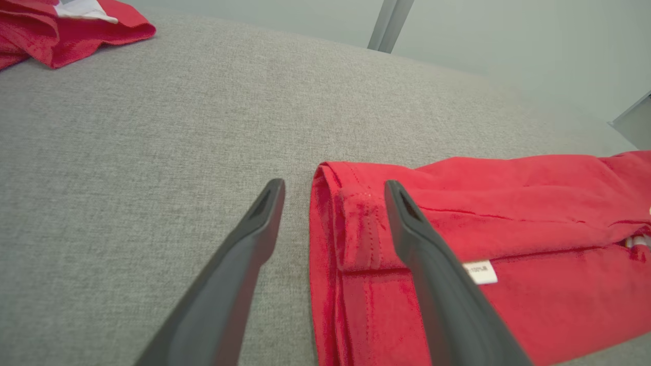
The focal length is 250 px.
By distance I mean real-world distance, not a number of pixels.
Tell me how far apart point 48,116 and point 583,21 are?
41.64 inches

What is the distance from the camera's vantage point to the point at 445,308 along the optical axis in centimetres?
6.2

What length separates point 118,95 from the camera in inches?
6.77

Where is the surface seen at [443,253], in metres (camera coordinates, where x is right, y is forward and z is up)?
(0.034, 0.072, -0.020)

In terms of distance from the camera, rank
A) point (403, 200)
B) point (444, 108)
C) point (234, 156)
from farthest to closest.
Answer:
1. point (444, 108)
2. point (234, 156)
3. point (403, 200)

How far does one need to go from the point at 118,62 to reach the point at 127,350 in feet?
0.696

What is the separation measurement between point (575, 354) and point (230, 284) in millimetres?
207

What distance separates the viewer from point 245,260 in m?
0.070

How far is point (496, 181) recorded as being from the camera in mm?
198

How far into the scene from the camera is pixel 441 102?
11.08 inches

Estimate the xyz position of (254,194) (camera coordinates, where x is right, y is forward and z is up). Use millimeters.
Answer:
(-43, 152, -7)

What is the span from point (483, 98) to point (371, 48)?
16.10 inches

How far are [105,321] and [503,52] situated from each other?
3.045 ft

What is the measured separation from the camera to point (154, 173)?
14.4cm

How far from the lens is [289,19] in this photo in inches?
22.59

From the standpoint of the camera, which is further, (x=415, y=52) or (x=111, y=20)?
(x=415, y=52)

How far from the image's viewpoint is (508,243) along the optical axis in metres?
0.147

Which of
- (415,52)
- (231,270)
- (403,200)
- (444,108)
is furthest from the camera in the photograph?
(415,52)

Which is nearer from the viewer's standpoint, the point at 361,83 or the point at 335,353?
the point at 335,353

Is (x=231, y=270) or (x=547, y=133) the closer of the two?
(x=231, y=270)

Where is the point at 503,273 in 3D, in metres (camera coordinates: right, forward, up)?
(0.108, 0.152, -0.055)

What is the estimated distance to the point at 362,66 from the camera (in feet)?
0.976

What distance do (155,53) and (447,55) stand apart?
2.362 feet
